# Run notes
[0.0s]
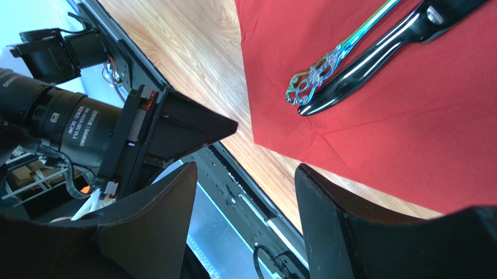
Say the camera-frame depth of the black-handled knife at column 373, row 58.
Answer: about 152 mm
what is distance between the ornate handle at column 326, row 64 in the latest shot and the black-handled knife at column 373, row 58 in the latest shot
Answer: about 32 mm
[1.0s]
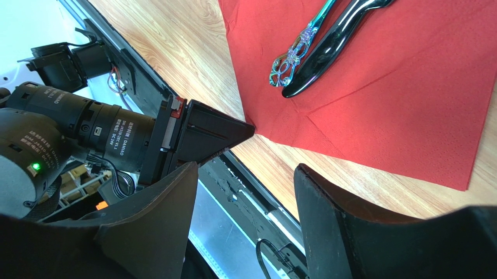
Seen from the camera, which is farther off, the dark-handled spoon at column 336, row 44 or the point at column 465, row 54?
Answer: the dark-handled spoon at column 336, row 44
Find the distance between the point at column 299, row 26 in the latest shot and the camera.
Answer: about 184 mm
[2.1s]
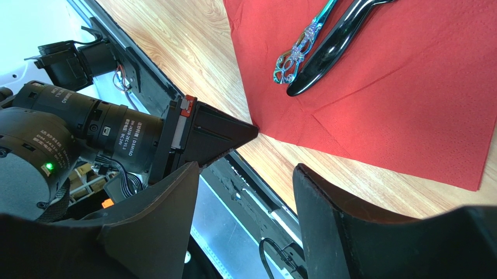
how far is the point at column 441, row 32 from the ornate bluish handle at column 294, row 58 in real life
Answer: about 93 mm
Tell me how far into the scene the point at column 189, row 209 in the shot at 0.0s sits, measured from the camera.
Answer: about 129 mm
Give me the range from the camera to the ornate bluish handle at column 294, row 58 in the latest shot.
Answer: about 197 mm
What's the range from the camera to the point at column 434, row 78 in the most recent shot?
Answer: about 139 mm
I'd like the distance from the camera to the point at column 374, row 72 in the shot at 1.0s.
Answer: about 161 mm
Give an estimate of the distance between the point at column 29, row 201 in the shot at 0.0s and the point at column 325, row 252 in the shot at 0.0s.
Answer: about 4851 mm
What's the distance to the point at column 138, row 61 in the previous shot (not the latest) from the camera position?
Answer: about 460 mm
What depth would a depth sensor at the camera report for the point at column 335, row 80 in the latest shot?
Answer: about 185 mm
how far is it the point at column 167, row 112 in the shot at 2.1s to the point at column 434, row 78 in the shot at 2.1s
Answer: about 191 mm
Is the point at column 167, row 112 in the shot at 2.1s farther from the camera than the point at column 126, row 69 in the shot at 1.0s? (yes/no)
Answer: no
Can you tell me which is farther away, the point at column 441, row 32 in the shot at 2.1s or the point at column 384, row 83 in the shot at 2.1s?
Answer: the point at column 384, row 83 in the shot at 2.1s
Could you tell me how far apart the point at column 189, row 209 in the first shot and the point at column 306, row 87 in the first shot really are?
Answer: about 129 mm
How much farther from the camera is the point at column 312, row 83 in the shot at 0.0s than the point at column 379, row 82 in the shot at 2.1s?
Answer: 29 mm
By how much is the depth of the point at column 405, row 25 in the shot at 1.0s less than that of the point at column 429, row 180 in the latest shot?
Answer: 32 mm
